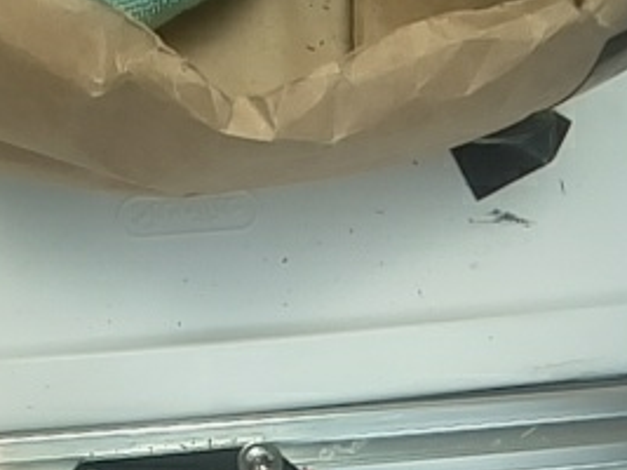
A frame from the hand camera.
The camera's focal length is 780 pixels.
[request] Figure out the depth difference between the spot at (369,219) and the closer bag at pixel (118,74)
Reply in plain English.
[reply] Estimated 141 mm.
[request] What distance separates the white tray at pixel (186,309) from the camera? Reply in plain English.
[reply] The depth is 276 mm.
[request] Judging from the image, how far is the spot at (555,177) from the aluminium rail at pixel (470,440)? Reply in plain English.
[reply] roughly 100 mm
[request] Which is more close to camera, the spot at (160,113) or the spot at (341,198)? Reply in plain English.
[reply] The spot at (160,113) is closest.
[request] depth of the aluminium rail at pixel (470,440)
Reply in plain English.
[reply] About 294 mm from the camera.
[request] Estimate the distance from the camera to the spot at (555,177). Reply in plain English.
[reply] The camera is 311 mm from the spot at (555,177).
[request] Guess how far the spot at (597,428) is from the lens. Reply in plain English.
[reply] Depth: 305 mm.
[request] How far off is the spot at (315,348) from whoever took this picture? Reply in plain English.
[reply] It's roughly 284 mm from the lens.
